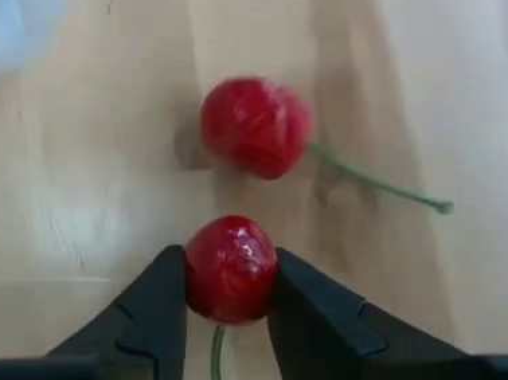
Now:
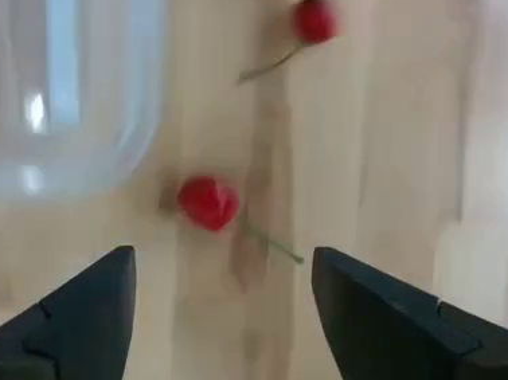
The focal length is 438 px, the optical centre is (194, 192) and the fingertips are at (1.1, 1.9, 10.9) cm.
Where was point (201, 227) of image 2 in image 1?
[252, 174]
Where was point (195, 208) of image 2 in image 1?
[236, 138]
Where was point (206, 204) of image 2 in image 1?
[252, 123]
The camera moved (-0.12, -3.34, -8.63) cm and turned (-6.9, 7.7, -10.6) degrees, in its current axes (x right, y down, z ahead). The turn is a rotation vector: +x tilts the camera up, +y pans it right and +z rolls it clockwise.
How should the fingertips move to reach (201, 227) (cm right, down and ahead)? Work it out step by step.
Match in image 1: (252, 174)
Lens distortion: small
Without the rotation = (252, 174) rotated by (6.9, -7.7, 10.6) degrees = (201, 127)
Parallax in y = 127 - 227 = -100 px
Pixels from centre = 127 - 192 = -65 px
Depth = (focal length * move down - pixels from centre * move ahead) / parallax = (438 * (-3.34) - (-65) * (-8.63)) / (-100) = (-1462.92 - 560.95) / (-100) = -2023.87 / (-100) = 20.2 cm
Right of the camera = (x - centre x) * depth / focal length = (201 - 194) * 20.2 / 438 = 0.3 cm
Down from the camera = (y - centre y) * depth / focal length = (227 - 192) * 20.2 / 438 = 1.6 cm
Offset = (right, down, depth) - fingertips = (0.3, 1.6, 20.2) - (1.1, 1.9, 10.9) = (-0.8, -0.3, 9.3) cm
Is that point where the fingertips would close? no
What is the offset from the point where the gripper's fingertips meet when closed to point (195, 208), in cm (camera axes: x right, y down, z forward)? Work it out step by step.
Match in image 1: (236, 138)
Lens distortion: small
Without the rotation = (236, 138) rotated by (6.9, -7.7, 10.6) degrees = (192, 87)
Parallax in y = 87 - 208 = -121 px
Pixels from centre = 87 - 192 = -105 px
Depth = (focal length * move down - pixels from centre * move ahead) / parallax = (438 * (-3.34) - (-105) * (-8.63)) / (-121) = (-1462.92 - 906.15) / (-121) = -2369.07 / (-121) = 19.6 cm
Right of the camera = (x - centre x) * depth / focal length = (195 - 194) * 19.6 / 438 = 0.0 cm
Down from the camera = (y - centre y) * depth / focal length = (208 - 192) * 19.6 / 438 = 0.7 cm
Offset = (right, down, depth) - fingertips = (0.0, 0.7, 19.6) - (1.1, 1.9, 10.9) = (-1.1, -1.2, 8.7) cm
Is that point where the fingertips would close? no
